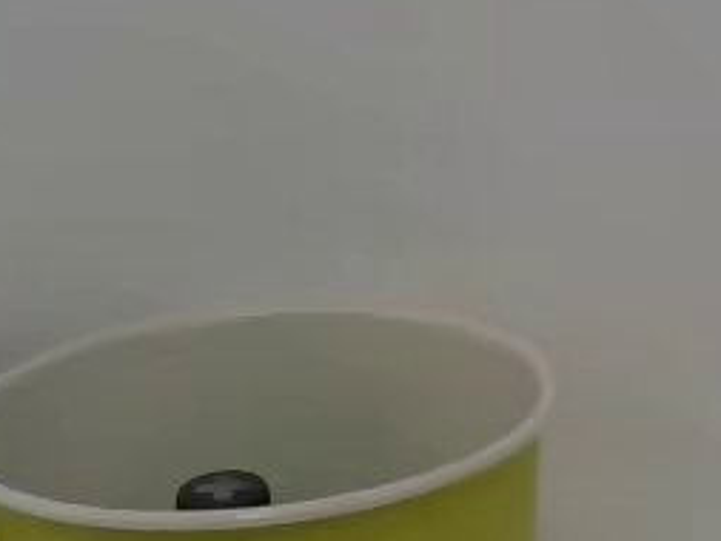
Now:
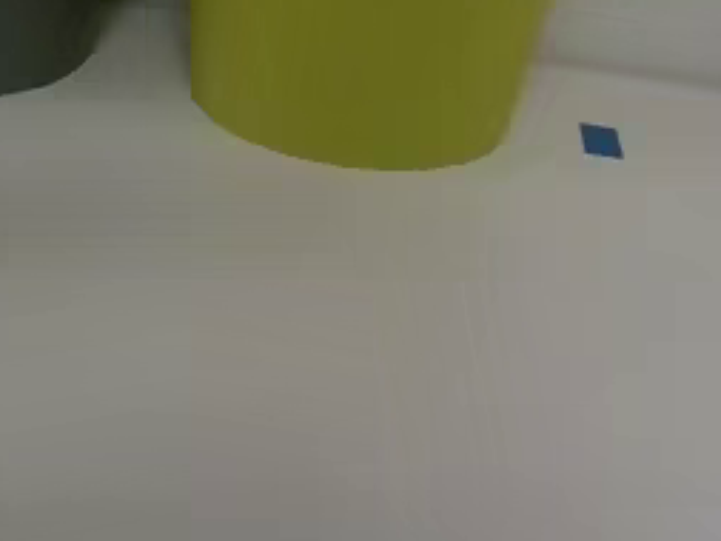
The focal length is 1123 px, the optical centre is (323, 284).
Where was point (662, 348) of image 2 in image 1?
out of view
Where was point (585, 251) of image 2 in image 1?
out of view
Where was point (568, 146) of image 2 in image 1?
out of view
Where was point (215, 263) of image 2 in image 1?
out of view
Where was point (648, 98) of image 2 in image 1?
out of view
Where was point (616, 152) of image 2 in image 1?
out of view
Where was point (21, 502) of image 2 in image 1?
out of view
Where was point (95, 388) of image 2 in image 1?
out of view
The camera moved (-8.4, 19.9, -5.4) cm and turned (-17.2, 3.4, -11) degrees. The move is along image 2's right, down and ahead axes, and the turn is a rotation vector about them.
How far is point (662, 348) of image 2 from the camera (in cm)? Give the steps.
Match in image 1: out of view, so can't triangulate
Estimated depth ≈ 39.7 cm
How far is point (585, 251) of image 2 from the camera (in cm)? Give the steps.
Match in image 1: out of view, so can't triangulate
Estimated depth ≈ 45.1 cm
